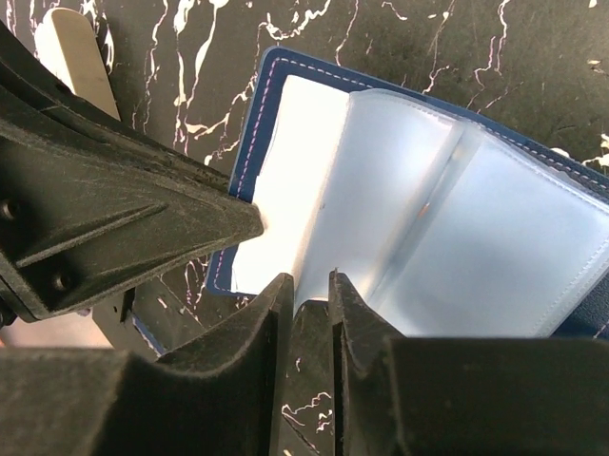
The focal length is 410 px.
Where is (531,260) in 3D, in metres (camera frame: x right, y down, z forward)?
(0.069, 0.010, 0.120)

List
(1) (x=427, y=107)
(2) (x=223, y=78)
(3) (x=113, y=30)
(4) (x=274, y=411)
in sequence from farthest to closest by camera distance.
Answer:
(3) (x=113, y=30), (2) (x=223, y=78), (1) (x=427, y=107), (4) (x=274, y=411)

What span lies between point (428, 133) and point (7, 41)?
0.141m

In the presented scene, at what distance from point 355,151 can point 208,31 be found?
0.148m

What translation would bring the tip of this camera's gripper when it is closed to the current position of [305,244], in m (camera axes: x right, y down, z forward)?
(-0.001, -0.013, 0.006)

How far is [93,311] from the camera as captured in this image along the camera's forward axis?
426mm

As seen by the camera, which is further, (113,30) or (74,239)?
(113,30)

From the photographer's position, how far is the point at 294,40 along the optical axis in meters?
0.199

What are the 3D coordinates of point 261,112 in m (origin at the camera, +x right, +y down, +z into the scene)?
(-0.014, -0.038, 0.138)

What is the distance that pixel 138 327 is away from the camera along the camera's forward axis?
0.367 meters

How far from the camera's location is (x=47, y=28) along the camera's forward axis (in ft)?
0.978

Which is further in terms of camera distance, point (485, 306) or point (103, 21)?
point (103, 21)

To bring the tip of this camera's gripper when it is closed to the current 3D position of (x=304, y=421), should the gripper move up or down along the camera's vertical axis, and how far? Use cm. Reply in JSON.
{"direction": "down", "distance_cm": 10.0}

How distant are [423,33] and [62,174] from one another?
13.9 cm

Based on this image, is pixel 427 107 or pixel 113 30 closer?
pixel 427 107

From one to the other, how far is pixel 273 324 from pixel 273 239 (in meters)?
0.060

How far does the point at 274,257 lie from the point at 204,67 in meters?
0.138

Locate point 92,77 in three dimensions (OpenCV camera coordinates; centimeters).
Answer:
(-15.1, -10.8, 30.4)

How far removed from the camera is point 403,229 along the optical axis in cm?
14.8

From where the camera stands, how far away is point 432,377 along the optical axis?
0.031 metres

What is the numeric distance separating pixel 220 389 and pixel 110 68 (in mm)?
316

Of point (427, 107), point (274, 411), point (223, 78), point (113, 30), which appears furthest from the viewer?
point (113, 30)

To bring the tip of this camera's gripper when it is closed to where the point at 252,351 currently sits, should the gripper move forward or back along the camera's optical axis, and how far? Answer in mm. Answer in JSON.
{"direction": "back", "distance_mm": 71}

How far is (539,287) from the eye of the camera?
12.0cm

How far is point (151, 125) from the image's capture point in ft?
0.951

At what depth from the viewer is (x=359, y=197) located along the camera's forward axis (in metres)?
0.144

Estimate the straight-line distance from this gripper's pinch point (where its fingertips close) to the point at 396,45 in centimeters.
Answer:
10.2
